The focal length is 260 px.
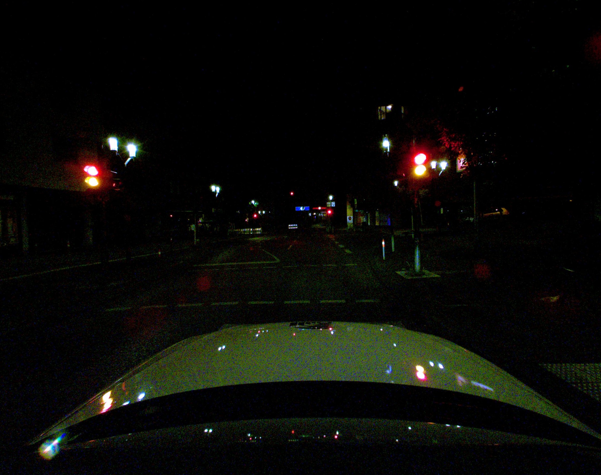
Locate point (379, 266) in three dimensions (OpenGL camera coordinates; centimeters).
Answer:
(256, -92, -840)

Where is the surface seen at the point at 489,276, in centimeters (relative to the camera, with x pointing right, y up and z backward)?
(457, -92, -624)

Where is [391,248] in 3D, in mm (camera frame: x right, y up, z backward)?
(4159, -514, -11778)

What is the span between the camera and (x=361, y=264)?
9.08 m

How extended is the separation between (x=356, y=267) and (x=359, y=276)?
143 centimetres

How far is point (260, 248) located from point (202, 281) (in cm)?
946

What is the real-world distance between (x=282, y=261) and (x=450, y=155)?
6.97 m

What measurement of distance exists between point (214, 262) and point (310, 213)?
50906 mm

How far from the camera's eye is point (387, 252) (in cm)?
1140

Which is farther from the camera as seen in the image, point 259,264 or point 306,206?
point 306,206

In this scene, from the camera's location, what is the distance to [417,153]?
6.80m

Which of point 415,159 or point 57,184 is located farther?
point 57,184

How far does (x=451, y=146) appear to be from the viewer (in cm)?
484

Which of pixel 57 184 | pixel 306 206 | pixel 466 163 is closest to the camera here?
pixel 466 163

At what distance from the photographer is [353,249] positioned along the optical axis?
13668 millimetres

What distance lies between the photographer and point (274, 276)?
7669 mm

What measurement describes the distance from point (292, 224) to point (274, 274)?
5257cm

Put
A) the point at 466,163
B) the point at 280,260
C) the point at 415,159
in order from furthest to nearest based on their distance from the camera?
the point at 280,260 > the point at 415,159 > the point at 466,163

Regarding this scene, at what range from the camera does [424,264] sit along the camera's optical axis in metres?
8.13

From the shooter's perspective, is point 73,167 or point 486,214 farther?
point 486,214

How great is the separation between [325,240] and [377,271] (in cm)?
1347

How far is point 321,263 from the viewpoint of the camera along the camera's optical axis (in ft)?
32.1

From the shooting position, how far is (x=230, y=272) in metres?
8.61
